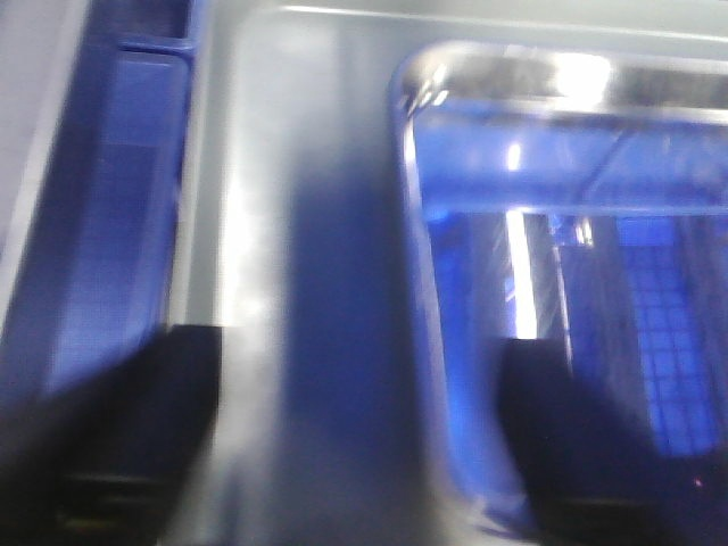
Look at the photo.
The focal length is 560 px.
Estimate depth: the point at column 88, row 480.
8.0 centimeters from the camera.
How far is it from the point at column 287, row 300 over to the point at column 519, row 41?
It's about 16.7 centimeters.
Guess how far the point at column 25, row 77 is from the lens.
I'd say 19.4 centimeters.
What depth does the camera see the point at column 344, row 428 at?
Estimated at 20.3 centimeters.
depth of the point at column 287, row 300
Roughly 21.4 centimeters from the viewpoint.
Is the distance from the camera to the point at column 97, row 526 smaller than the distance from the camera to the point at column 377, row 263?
Yes.
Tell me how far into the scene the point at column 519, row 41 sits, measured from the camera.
It's 27.0 centimeters away.
